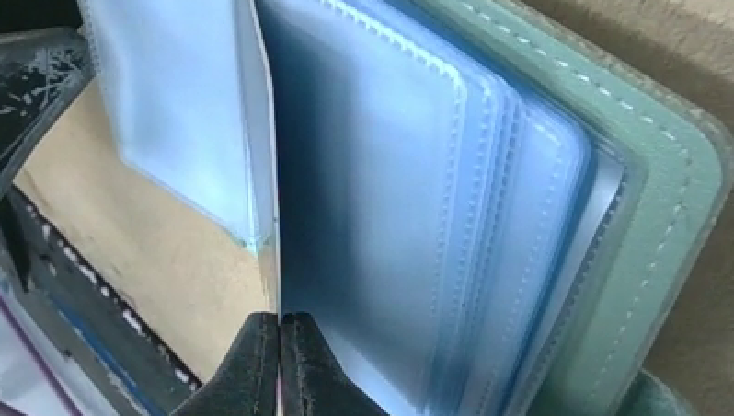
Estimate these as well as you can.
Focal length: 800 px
Query: From the camera, how far is the spot at (609, 277)?
Result: 103 mm.
Query: How much farther than the spot at (499, 148) is the spot at (293, 184) from the camera?
Result: 39 mm.
Query: Judging by depth only, is the spot at (561, 365) nearer to the viewer than the spot at (89, 179)?
Result: Yes.
